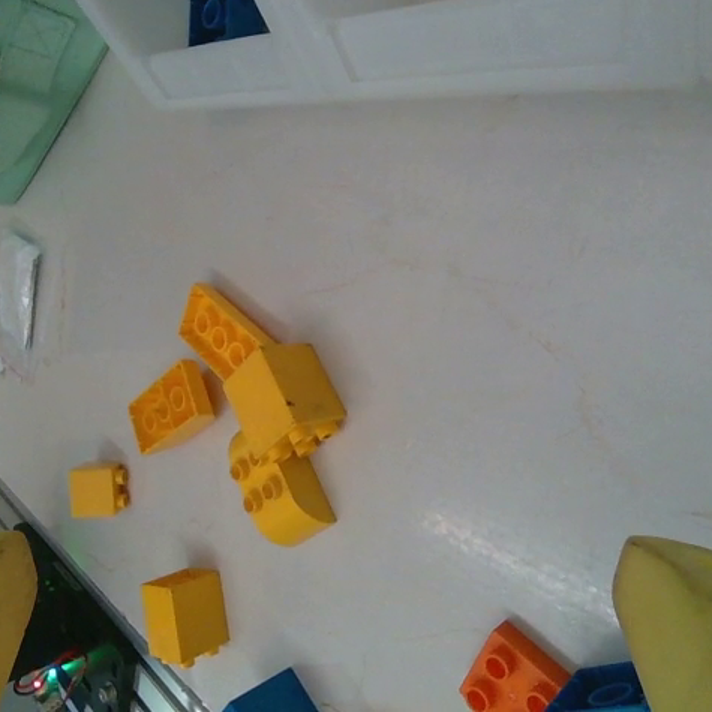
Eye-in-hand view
The horizontal direction the orange brick at (514, 675) must move in the image to reach the yellow bricks at (276, 420) is left.
Considering only the image's vertical axis, the way the yellow bricks at (276, 420) lies from the orange brick at (514, 675) is up.
